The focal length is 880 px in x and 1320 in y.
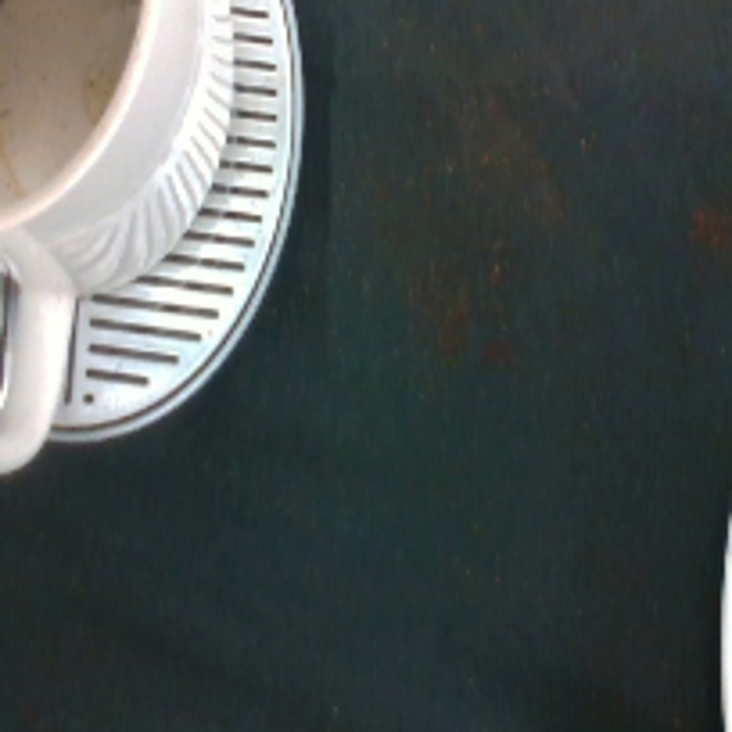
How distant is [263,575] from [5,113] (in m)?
0.136

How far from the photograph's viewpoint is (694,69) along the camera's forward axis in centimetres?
32.5

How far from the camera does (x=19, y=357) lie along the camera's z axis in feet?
0.891

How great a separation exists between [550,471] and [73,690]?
0.179 meters

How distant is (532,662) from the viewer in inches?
12.51

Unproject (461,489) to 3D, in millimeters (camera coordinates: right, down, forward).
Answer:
(35, 30, 320)

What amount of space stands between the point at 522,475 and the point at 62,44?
0.615 feet

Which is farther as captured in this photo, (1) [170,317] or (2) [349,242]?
(2) [349,242]

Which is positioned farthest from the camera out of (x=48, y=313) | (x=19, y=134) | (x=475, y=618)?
(x=475, y=618)

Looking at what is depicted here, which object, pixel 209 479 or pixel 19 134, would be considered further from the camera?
pixel 209 479

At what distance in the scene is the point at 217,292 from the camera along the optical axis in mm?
298

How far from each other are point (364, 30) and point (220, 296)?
3.42 inches

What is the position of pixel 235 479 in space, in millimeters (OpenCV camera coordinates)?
(-47, 27, 320)

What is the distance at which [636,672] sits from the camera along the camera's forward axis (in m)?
0.318

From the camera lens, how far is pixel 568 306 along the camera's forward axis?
1.058ft

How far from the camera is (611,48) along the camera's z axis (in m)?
0.325

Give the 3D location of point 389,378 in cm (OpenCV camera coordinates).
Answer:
(0.9, 0.3, 32.1)

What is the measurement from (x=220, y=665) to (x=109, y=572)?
46mm

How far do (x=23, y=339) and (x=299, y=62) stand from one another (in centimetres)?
10.8

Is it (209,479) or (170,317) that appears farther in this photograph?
(209,479)

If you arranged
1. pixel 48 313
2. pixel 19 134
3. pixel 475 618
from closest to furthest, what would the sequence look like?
pixel 48 313, pixel 19 134, pixel 475 618

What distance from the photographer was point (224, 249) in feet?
0.978

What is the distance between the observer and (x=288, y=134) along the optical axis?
30.1 centimetres
